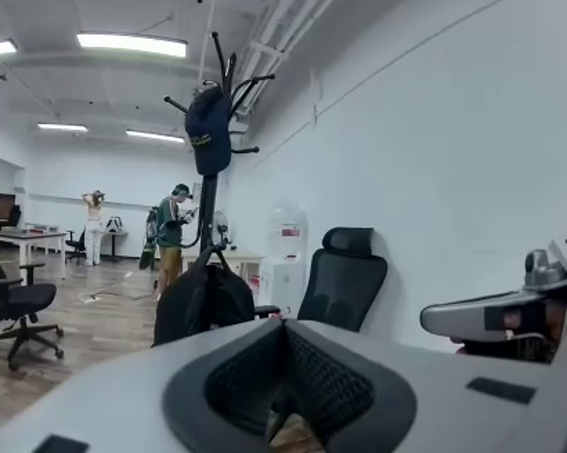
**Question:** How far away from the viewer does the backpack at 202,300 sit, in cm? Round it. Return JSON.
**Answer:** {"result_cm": 50}

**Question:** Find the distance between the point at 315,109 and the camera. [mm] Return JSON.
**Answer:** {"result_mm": 1723}

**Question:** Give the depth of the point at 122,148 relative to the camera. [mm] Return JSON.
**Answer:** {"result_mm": 4016}

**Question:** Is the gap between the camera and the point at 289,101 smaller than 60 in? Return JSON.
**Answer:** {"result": false}

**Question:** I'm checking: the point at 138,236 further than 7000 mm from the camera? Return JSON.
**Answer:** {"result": false}

